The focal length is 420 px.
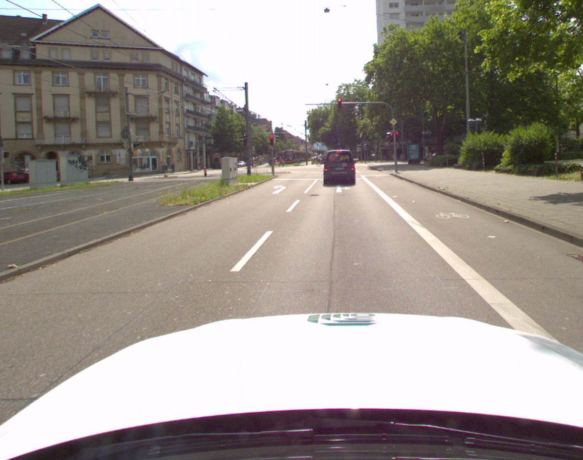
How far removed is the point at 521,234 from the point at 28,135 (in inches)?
2576

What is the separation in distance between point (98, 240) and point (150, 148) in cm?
5873

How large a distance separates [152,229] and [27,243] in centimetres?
224

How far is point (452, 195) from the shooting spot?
548 inches

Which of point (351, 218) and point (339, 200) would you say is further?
point (339, 200)

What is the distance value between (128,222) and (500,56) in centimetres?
1424

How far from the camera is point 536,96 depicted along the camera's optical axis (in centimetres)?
4281

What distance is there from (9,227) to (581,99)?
231 ft

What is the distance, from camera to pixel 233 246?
7522 millimetres

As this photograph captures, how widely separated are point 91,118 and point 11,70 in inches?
426

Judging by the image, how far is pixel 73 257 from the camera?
7180 millimetres

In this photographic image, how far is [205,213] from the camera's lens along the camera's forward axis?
12.1 meters

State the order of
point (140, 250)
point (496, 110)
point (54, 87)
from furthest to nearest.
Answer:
point (54, 87) > point (496, 110) > point (140, 250)

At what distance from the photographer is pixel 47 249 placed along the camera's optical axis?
7.40m

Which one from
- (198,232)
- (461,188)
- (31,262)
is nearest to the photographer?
(31,262)

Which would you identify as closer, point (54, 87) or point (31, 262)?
point (31, 262)

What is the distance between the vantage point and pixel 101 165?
61.3 meters

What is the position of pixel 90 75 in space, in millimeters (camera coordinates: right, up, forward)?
(-27916, 21619, 59113)

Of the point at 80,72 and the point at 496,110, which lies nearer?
the point at 496,110

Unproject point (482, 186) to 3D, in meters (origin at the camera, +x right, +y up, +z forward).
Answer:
(7.41, 1.60, 15.38)

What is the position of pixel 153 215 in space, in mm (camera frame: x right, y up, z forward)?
(-3439, 430, 11194)

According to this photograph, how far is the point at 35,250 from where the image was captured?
24.3 feet

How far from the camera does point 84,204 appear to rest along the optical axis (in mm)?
15771
